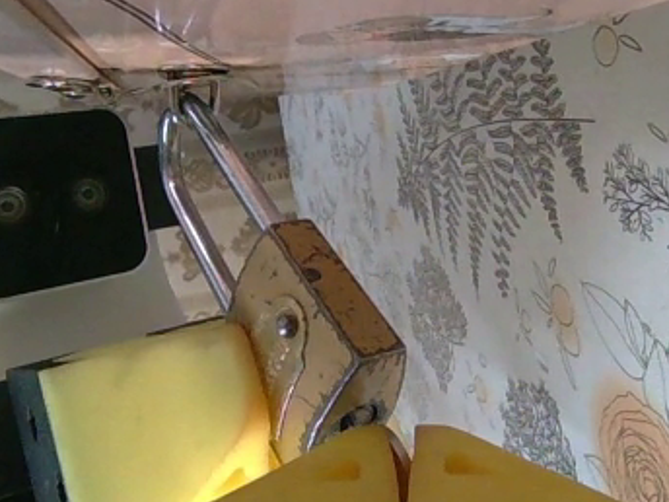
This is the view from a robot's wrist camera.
### does the tiny brass-yellow padlock at <317, 327> sit further than 20 centimetres away from the lens
No.

### the spot at <407, 154> further from lens than the spot at <364, 413>
Yes.

### delta depth the spot at <654, 464> vs the spot at <341, 384>? Tell me briefly.
Roughly 6.1 centimetres.

### Checking: how far is the spot at <273, 322> from my camera right now? Answer in a sentence.
Its depth is about 10.2 centimetres.

### Guess how far the spot at <611, 143> is from the lens. Tell me briefly.
14.3 centimetres or so.

